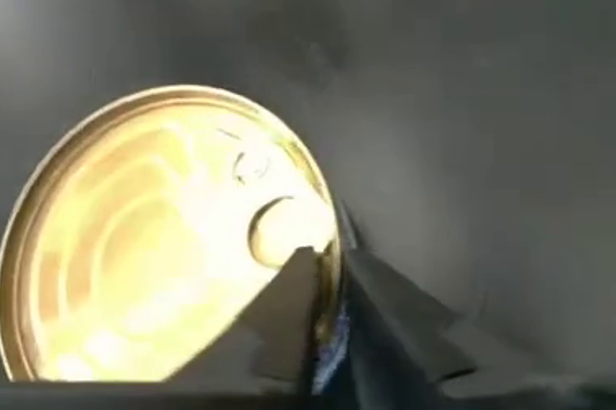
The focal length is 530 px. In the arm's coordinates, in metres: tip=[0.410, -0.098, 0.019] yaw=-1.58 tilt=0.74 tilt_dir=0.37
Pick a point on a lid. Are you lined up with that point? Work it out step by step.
Lid: at (156, 236)
Spot straight below the gripper: (356, 289)
Gap right in the picture ~ -0.046 m
Gap up in the picture ~ 0.014 m
Picture right, in the arm's axes = (cos(yaw), sin(yaw)) = (cos(-1.58), sin(-1.58)) = (-0.009, -1.000)
Picture up, in the arm's axes = (-sin(yaw), cos(yaw)) = (1.000, -0.009)
Move = gap right * picture right + gap up * picture up = -0.046 * (-0.009, -1.000) + 0.014 * (1.000, -0.009) = (0.014, 0.046) m
New position = tip + move = (0.410, -0.098) + (0.014, 0.046) = (0.424, -0.052) m
Distance to move = sqrt(0.014**2 + 0.046**2) = 0.048 m
Lined up (within 0.02 m)? 0.048 >= 0.02, so no
